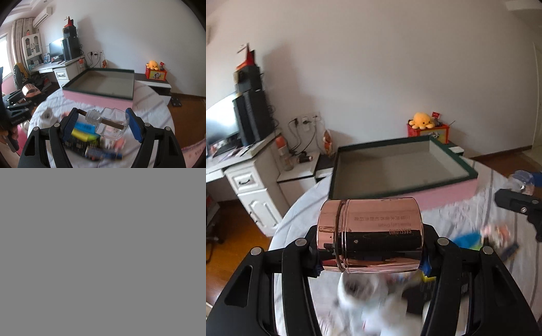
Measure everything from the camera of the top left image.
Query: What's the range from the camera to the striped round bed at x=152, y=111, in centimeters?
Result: 21.5 cm
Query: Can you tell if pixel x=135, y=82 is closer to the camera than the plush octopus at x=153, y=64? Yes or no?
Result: yes
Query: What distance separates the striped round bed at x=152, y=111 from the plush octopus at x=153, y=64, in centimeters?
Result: 96.4 cm
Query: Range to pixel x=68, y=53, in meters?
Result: 1.085 m
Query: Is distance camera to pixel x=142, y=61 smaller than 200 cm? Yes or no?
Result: yes
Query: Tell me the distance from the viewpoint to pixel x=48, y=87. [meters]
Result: 1.991 m
